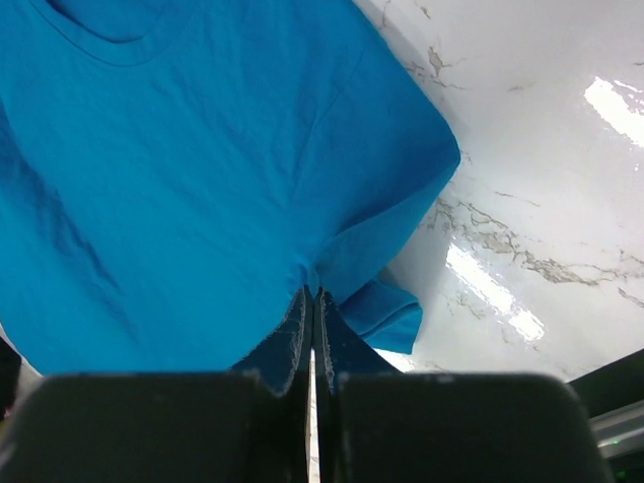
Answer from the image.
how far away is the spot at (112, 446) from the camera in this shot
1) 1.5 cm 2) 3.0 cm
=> 2) 3.0 cm
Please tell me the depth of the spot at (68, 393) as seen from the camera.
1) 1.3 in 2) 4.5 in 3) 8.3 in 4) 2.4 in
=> 1) 1.3 in
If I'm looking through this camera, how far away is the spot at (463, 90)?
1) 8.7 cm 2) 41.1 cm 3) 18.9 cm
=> 3) 18.9 cm
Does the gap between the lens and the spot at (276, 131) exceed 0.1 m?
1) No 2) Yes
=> 2) Yes
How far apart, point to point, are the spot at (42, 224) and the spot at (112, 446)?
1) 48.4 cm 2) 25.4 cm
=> 1) 48.4 cm
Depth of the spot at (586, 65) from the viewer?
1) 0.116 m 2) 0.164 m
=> 2) 0.164 m
